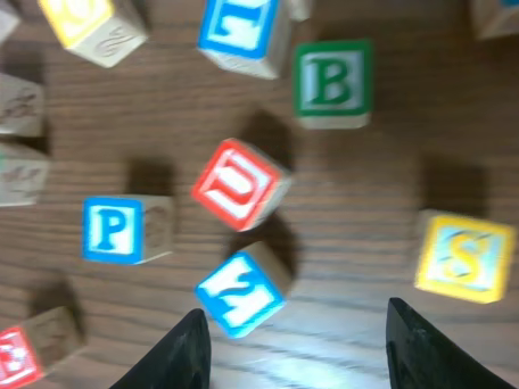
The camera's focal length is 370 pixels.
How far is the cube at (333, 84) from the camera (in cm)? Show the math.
Real span ≈ 3.0 cm
Edge pixels: (295, 84), (371, 84)
Span in the image = 371 − 295 = 76 px
Depth = focal length × real span ÷ span in the image = 370 × 3.0 ÷ 76 = 14.6 cm
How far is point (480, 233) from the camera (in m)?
0.138
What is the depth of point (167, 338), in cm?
7.7
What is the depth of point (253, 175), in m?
0.155
